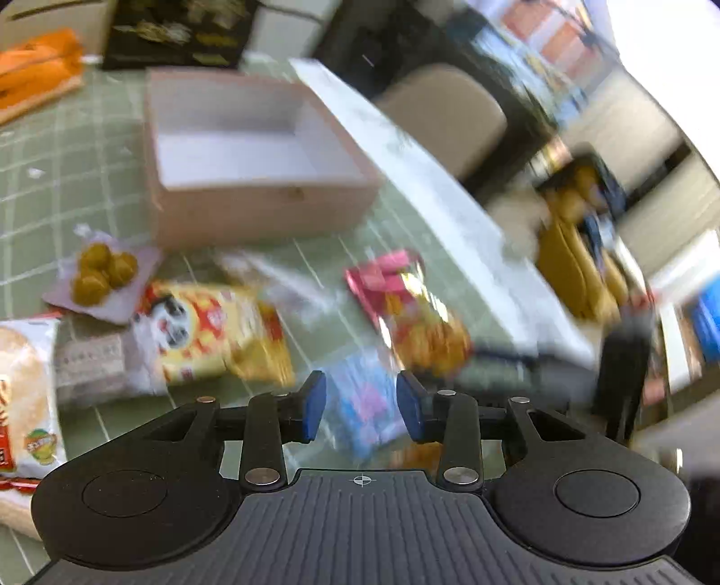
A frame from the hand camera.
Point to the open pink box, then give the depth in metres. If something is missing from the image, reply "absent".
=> (252,211), 0.222 meters
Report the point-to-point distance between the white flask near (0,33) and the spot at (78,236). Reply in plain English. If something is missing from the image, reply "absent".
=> absent
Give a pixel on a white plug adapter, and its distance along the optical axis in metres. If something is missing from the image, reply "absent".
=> absent
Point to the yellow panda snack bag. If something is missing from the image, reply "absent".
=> (211,333)
